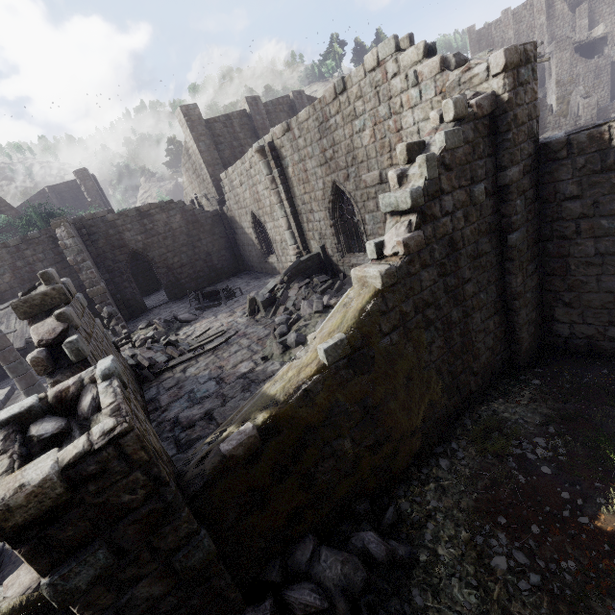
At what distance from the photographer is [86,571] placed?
3248 millimetres

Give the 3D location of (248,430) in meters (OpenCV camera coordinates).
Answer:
(-0.87, 1.81, 4.52)

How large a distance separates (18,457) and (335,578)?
4.55 meters

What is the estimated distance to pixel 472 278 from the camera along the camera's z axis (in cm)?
713

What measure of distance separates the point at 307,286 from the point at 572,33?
225 ft

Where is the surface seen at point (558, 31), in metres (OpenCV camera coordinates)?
(39.66, -43.60, 48.53)

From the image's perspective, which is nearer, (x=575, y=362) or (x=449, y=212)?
(x=449, y=212)

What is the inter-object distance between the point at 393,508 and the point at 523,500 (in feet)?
7.65

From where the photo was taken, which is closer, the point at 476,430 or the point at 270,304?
the point at 476,430

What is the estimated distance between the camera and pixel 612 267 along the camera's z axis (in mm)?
7270

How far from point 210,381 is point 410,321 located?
5985 mm

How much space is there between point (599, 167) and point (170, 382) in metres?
12.4

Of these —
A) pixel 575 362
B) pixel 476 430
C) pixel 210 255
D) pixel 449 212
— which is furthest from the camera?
pixel 210 255

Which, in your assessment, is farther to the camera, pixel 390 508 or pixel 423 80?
pixel 423 80

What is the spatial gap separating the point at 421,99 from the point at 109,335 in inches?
418

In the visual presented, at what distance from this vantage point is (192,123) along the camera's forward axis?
21047mm

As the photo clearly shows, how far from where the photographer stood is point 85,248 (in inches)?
688

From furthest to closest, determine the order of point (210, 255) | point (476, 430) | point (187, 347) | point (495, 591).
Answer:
1. point (210, 255)
2. point (187, 347)
3. point (476, 430)
4. point (495, 591)

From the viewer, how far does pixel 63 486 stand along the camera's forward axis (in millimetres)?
3027

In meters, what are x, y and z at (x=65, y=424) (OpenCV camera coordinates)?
(-2.88, 1.39, 3.66)

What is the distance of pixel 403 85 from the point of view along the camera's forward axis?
8.05m

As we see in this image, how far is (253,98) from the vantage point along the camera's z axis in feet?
75.6

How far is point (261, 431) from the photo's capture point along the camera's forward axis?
4.67 m
